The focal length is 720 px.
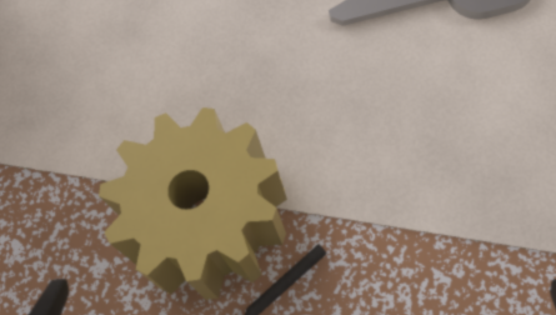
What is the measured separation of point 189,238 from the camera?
0.520 ft

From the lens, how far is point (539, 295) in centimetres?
16.6

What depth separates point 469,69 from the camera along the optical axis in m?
0.189

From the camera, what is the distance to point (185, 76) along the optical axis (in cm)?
19.8

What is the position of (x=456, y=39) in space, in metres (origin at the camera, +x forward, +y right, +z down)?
(0.193, 0.049, -0.032)

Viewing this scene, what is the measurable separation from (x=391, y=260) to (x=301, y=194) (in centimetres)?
2.8

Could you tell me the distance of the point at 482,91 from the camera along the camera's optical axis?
18.6 centimetres

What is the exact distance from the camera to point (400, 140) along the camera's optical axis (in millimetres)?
183

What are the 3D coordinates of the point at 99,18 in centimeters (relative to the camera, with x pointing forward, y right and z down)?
(20.8, -5.2, -4.1)

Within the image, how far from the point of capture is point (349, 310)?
0.170 m

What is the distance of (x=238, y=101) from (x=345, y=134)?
0.031m

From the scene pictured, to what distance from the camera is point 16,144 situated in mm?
196
